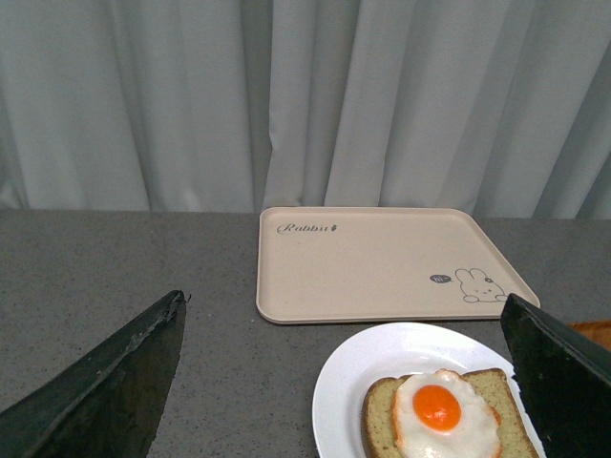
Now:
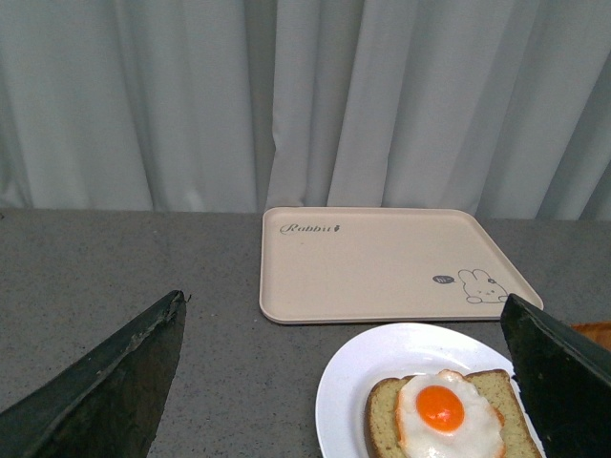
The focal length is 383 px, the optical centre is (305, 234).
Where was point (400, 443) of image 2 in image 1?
[397, 442]
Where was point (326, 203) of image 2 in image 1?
[323, 203]
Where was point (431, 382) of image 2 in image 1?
[427, 381]
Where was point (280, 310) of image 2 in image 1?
[277, 310]
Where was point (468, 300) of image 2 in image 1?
[465, 299]
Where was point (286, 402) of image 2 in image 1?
[283, 402]
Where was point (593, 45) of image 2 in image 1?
[589, 44]
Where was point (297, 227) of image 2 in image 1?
[294, 227]
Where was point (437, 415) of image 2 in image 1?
[434, 414]
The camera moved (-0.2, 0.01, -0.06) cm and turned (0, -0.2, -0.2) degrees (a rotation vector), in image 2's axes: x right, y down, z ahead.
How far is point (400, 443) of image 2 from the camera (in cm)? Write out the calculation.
Same point in image 1: (397, 442)
Lens distortion: small
With the camera's turn undone = (397, 442) rotated by (0, 0.2, 0.2) degrees = (398, 442)
Disparity in x = 398 − 400 = -2 px, too small to triangulate
Depth by eye ≈ 31.3 cm
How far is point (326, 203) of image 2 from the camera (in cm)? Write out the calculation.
Same point in image 1: (323, 203)
Lens distortion: small
With the camera's turn undone = (323, 203) rotated by (0, 0.2, 0.2) degrees = (324, 203)
Disparity in x = 324 − 326 = -2 px, too small to triangulate
Depth by eye ≈ 68.5 cm
